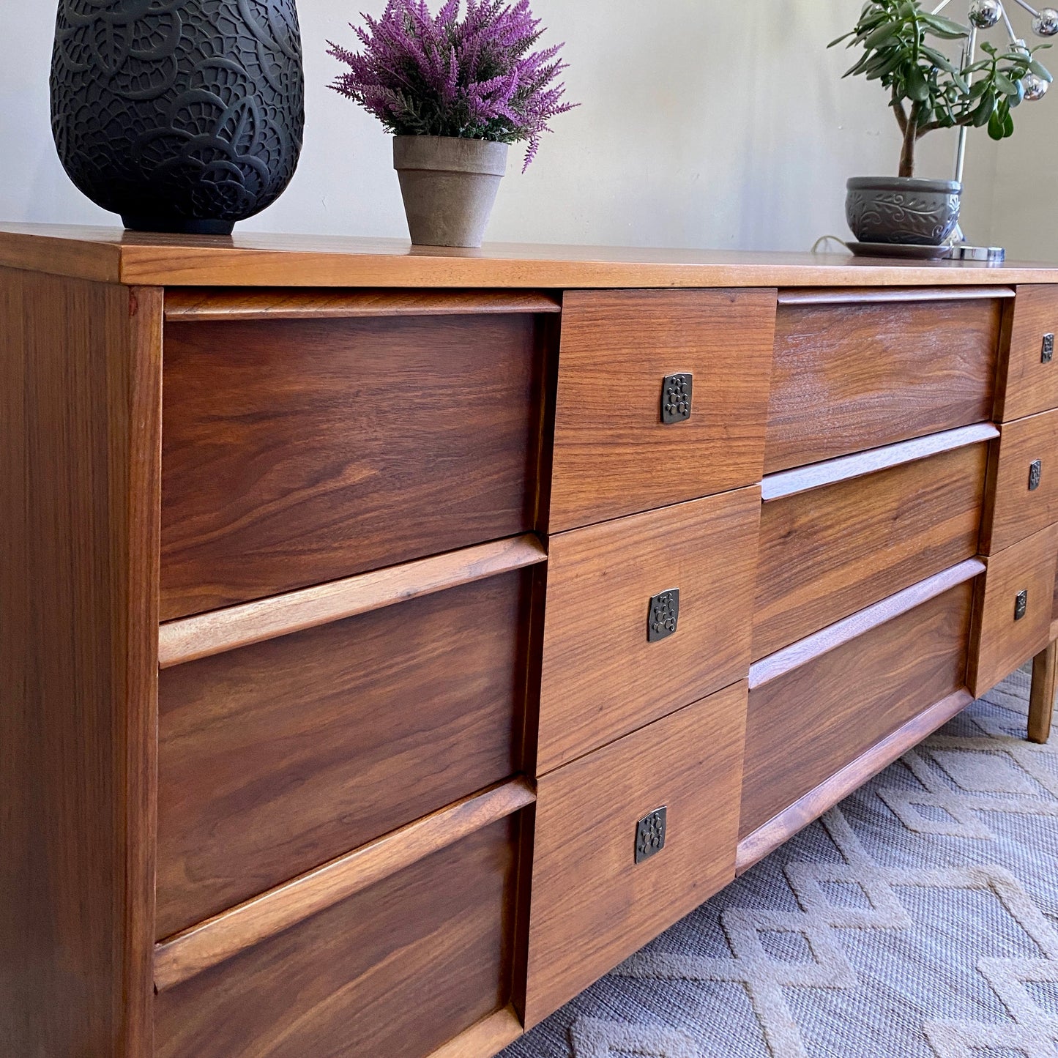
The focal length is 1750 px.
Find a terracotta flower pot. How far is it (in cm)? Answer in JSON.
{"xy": [449, 187], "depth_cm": 149.3}
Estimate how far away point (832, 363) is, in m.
1.799
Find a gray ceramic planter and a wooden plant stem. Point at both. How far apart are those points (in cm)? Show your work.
Gray ceramic planter: at (903, 209), depth ≈ 229.1 cm
Wooden plant stem: at (910, 143), depth ≈ 243.4 cm
Offset across the image ≈ 12.6 cm
Depth offset = 243.4 - 229.1 = 14.3 cm
Straight-line distance = √(offset across the image² + depth offset²) = √(12.6² + 14.3²) = 19.1 cm
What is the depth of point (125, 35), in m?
1.313
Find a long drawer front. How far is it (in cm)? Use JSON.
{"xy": [333, 720], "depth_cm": 131.3}
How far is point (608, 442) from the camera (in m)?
1.487
